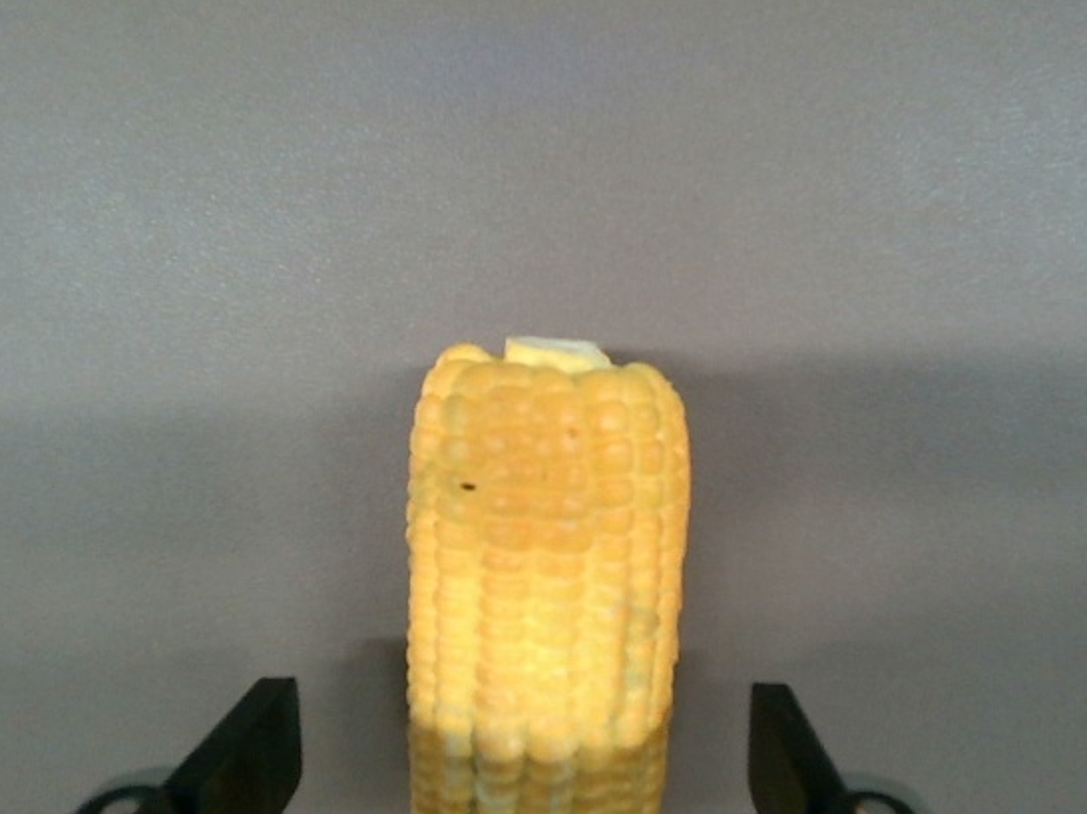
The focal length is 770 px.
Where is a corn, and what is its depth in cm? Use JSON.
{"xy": [548, 452], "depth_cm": 12.1}
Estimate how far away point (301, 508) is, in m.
0.166
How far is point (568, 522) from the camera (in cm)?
12.0
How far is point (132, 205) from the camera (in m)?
0.158
